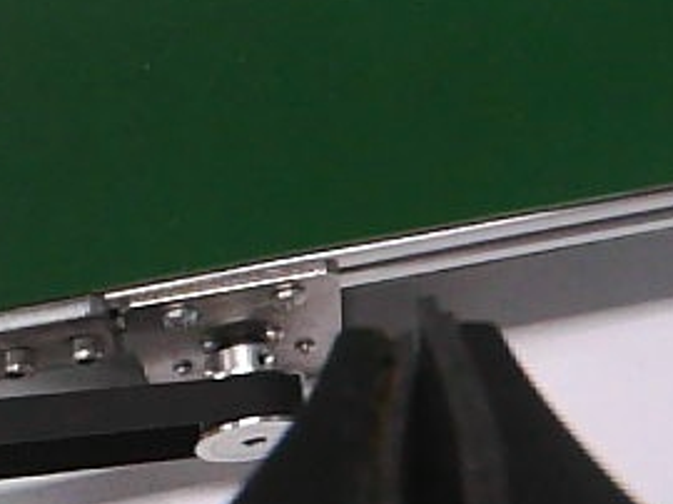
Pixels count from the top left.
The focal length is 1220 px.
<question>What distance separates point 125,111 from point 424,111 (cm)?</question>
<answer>7.1</answer>
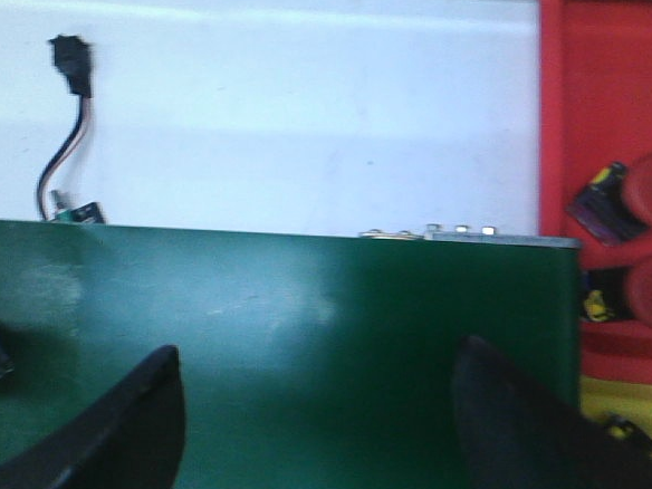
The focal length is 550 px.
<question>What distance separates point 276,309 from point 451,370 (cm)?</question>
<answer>9.2</answer>
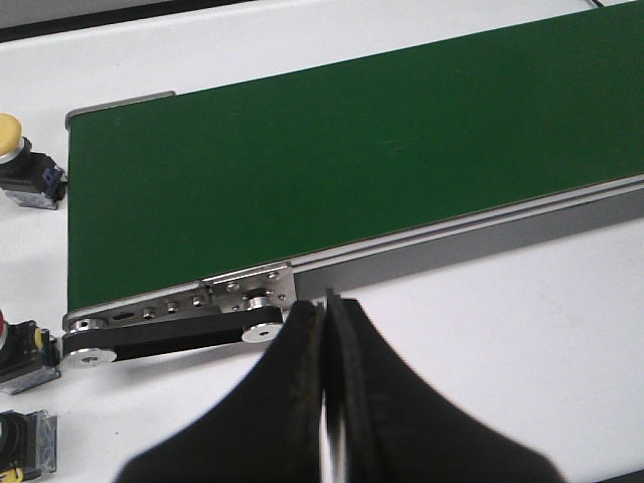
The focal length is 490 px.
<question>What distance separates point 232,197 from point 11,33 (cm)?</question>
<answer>36.7</answer>
